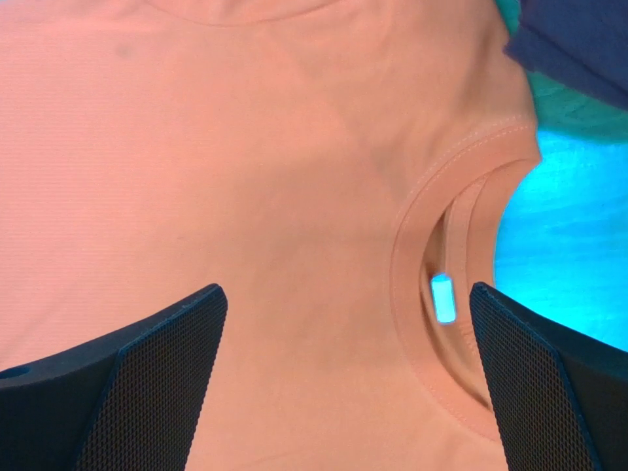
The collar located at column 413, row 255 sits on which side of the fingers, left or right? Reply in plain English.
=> Relative to my fingers, the collar located at column 413, row 255 is on my right.
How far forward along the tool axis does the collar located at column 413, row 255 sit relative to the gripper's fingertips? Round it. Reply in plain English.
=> The approach depth from the fingertips to the collar located at column 413, row 255 is about 8cm.
